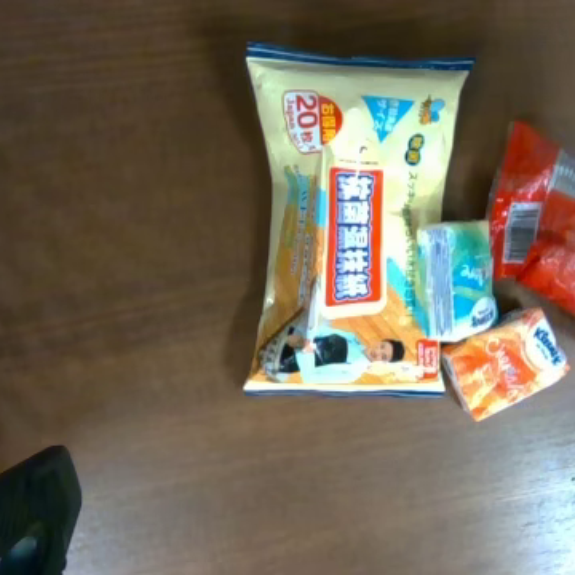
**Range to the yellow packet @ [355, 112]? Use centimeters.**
29.8cm

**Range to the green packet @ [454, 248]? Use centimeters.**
31.8cm

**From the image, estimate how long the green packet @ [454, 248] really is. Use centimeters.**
7.2cm

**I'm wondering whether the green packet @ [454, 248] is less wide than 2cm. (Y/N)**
N

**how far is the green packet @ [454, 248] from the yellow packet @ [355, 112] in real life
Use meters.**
0.100m

